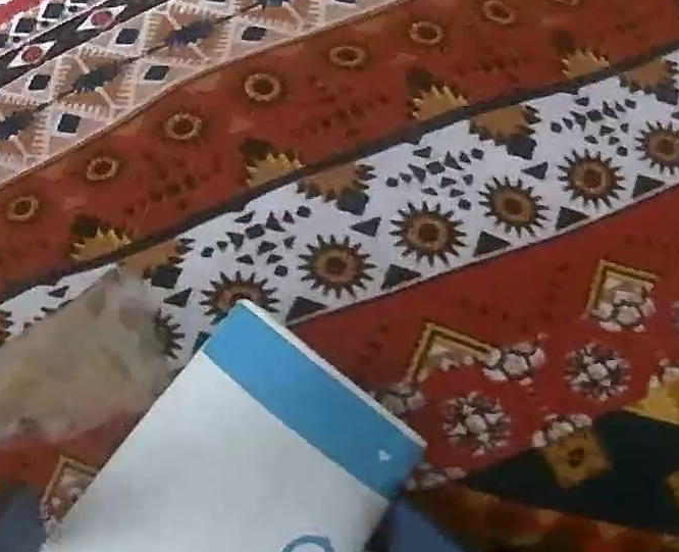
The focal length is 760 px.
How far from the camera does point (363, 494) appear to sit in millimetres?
151

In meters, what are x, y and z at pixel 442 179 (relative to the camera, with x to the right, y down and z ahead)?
(0.025, -0.023, 0.180)

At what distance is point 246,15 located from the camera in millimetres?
193

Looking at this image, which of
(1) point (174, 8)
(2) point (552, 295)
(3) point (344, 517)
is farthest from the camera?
(1) point (174, 8)

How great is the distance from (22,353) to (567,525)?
135 millimetres

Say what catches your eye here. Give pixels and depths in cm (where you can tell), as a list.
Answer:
- red patterned cloth (429, 93): 18.5 cm
- blue band (307, 392)

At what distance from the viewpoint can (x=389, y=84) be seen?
186 millimetres

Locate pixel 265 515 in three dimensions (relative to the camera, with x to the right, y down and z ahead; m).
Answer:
(-0.014, 0.049, 0.149)

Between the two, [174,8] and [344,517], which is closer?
[344,517]

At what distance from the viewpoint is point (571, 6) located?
0.192 m

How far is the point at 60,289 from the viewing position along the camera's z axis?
177 mm

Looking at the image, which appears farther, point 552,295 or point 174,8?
point 174,8

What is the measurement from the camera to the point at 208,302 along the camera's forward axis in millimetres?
174

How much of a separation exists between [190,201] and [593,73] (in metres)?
0.109

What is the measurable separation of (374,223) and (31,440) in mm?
97

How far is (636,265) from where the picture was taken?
175 mm

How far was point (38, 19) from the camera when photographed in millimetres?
197

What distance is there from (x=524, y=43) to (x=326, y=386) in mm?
104
